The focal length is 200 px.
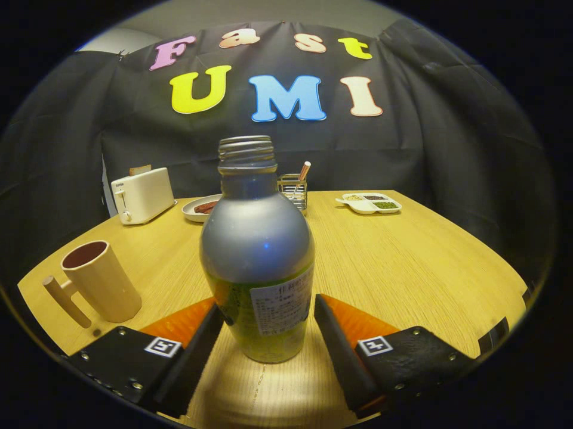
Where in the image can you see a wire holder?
(294, 190)

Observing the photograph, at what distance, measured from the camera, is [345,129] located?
2.259ft

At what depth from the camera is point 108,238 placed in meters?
0.386

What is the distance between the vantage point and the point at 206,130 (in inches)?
28.18

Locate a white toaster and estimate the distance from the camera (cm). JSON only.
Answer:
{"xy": [144, 195], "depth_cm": 49.0}

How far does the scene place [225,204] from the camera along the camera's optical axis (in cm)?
9.3

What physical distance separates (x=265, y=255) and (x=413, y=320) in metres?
0.203

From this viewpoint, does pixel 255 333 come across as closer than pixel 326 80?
Yes

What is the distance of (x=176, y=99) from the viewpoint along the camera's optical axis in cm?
64.4

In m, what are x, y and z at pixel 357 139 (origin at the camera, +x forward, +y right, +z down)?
(0.697, 0.287, -0.345)

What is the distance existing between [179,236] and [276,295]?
0.383 m

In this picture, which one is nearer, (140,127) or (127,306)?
(127,306)

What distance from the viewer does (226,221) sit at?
0.087m

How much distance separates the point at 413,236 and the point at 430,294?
0.162 m

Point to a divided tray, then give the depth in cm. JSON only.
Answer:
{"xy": [370, 203], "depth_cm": 46.3}

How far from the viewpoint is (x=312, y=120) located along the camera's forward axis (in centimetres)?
68.8

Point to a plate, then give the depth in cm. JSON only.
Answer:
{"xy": [191, 213], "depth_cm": 46.1}

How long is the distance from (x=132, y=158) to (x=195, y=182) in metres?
0.432

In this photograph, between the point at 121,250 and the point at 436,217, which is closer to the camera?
the point at 121,250

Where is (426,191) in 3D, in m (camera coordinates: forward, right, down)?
(0.647, 0.575, -0.114)

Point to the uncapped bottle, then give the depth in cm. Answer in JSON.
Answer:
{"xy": [256, 256], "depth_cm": 8.2}

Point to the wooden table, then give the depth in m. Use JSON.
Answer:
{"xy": [410, 262], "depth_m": 0.249}

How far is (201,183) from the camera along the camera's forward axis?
80.4 cm
